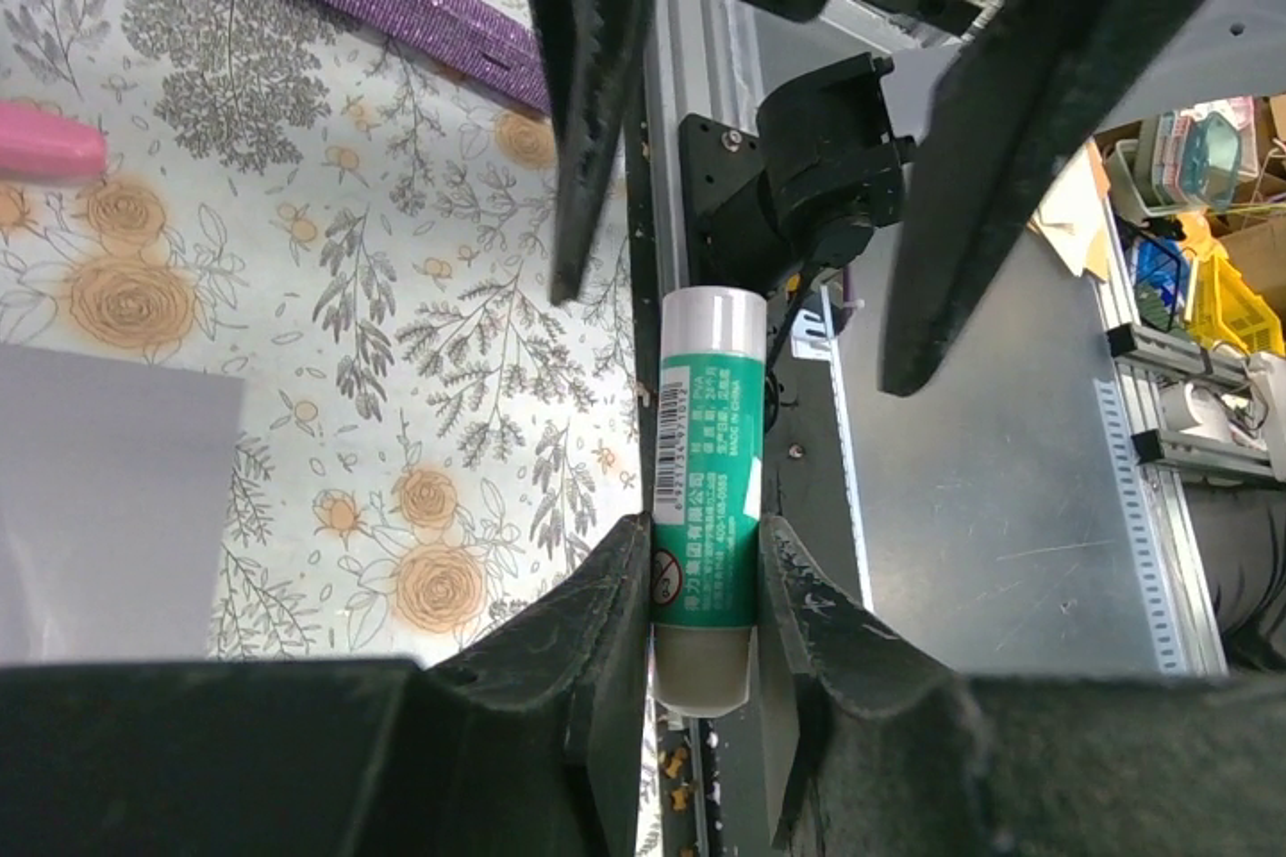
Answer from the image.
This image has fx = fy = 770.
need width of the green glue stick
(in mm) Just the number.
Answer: 19
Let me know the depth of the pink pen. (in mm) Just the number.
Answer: 288
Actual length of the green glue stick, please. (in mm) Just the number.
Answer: 74
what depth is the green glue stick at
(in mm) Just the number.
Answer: 133
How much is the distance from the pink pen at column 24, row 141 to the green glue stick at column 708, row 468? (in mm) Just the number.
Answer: 324
